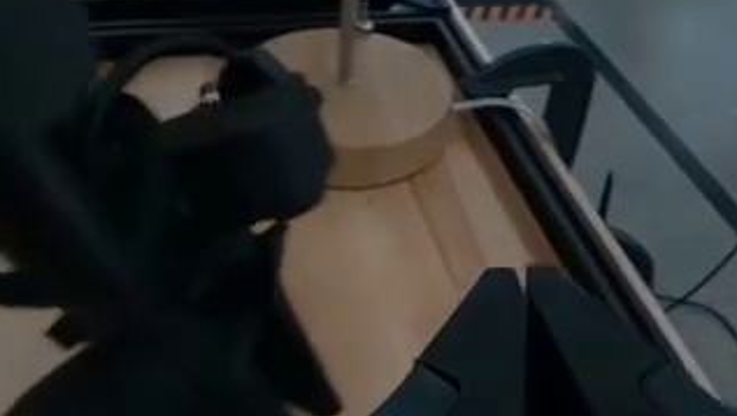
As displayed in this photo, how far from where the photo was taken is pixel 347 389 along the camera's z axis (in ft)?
1.16

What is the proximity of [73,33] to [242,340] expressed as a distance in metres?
0.12

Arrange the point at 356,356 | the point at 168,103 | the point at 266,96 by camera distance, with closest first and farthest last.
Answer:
the point at 266,96
the point at 356,356
the point at 168,103

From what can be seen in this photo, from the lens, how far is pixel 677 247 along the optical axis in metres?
1.67

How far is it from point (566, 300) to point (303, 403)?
228 mm

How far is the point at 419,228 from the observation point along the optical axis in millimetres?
437

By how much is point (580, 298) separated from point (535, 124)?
1.356 feet

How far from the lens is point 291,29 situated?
56.7 cm

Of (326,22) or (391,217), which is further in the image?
(326,22)

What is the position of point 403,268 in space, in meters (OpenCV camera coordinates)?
(0.020, 0.032, 0.412)

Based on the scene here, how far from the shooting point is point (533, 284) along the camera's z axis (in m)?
0.10

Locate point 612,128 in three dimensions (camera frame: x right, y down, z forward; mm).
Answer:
(663, -214, 1997)

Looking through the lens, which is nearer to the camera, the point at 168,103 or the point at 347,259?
the point at 347,259

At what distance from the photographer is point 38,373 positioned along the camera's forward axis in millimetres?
350

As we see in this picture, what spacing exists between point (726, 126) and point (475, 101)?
1.81 meters

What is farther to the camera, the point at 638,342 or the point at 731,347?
the point at 731,347

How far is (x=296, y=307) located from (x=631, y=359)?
0.32 m

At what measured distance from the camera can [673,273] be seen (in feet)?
5.28

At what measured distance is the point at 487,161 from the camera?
0.49 m

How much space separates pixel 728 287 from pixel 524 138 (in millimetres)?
1315

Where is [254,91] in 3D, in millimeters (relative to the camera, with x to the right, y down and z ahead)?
(-36, -38, 248)

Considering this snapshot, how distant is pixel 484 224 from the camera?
1.456 feet

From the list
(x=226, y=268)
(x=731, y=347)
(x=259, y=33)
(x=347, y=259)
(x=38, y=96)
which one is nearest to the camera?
(x=38, y=96)
